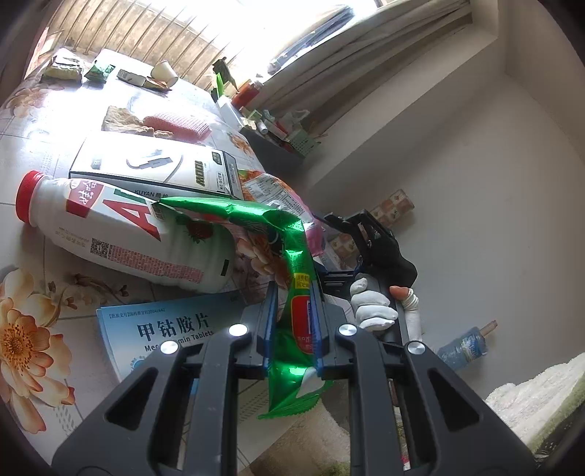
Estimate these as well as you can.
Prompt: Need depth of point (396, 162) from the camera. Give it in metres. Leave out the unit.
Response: 1.70

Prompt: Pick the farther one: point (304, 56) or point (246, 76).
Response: point (246, 76)

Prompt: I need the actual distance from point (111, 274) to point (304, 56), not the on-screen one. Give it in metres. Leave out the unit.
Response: 1.32

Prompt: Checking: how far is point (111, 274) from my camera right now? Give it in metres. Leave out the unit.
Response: 0.14

